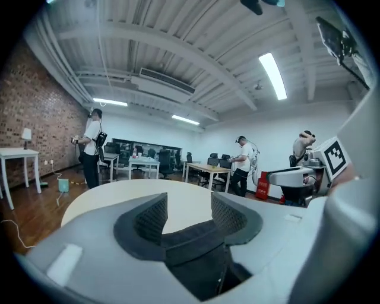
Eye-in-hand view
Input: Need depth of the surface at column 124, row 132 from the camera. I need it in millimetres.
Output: About 3552 mm.
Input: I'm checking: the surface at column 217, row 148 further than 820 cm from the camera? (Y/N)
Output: N.
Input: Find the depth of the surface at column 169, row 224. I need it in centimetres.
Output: About 33.6 cm.
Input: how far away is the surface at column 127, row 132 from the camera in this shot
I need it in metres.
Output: About 3.620 m.
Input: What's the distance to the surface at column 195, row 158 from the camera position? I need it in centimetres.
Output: About 515.6 cm.
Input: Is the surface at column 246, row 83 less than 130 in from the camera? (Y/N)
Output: Y.
